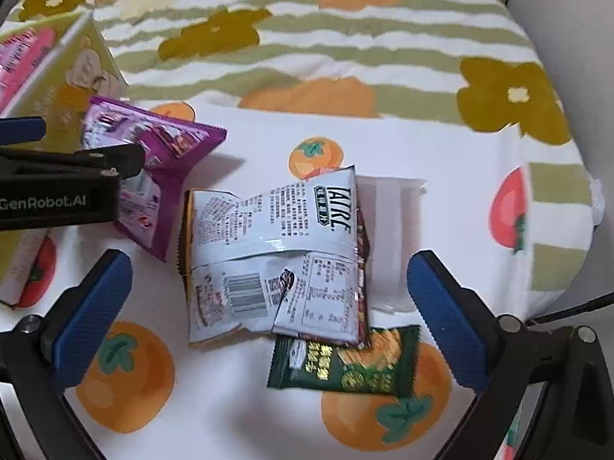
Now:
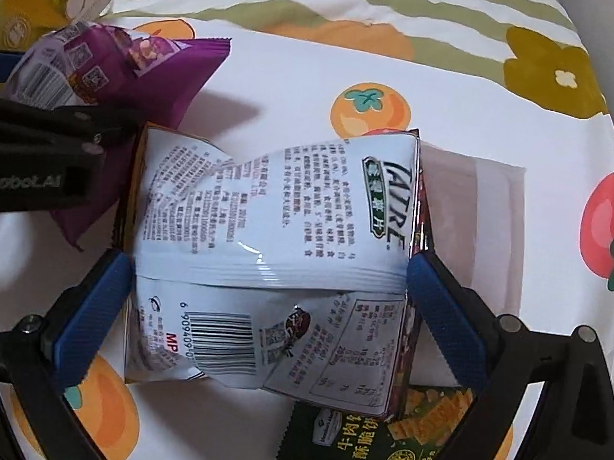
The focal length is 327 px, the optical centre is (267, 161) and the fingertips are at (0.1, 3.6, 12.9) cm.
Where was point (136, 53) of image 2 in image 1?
[176, 146]
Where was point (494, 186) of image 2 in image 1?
[390, 193]
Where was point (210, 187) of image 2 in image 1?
[232, 212]
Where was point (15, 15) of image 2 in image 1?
[64, 104]
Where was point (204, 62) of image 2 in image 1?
[211, 143]
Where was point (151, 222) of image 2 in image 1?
[203, 235]
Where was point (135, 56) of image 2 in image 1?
[176, 148]
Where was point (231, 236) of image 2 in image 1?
[245, 232]
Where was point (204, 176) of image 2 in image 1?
[229, 208]
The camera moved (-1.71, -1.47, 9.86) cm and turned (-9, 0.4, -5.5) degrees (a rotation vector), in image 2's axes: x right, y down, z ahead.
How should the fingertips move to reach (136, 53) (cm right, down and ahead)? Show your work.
Match in image 1: (176, 146)
Lens distortion: too large to triangulate
Estimated depth ≈ 12.6 cm
Right of the camera ≈ -5.6 cm
Down from the camera ≈ -4.6 cm
From the fingertips = (right, down, depth) - fingertips = (-5.6, -4.6, 12.6) - (0.1, 3.6, 12.9) = (-5.7, -8.2, -0.3) cm
Is that point where the fingertips would close? no
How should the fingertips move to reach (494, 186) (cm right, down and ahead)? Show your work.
Match in image 1: (390, 193)
Lens distortion: too large to triangulate
Estimated depth ≈ 11.7 cm
Right of the camera ≈ 9.9 cm
Down from the camera ≈ 1.1 cm
From the fingertips = (right, down, depth) - fingertips = (9.9, 1.1, 11.7) - (0.1, 3.6, 12.9) = (9.8, -2.5, -1.2) cm
Is that point where the fingertips would close? no
